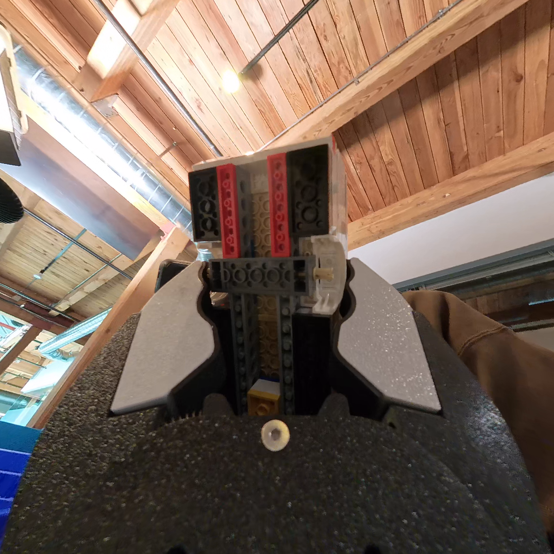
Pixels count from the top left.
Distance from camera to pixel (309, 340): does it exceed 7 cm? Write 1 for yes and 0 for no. 1
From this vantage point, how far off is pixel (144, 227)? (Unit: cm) 240.9 cm
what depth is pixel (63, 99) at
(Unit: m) 1.520 m
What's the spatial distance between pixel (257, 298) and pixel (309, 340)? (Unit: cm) 3.1 cm
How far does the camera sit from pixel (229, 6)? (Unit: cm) 166.6 cm
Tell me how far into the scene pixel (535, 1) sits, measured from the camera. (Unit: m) 1.490 m
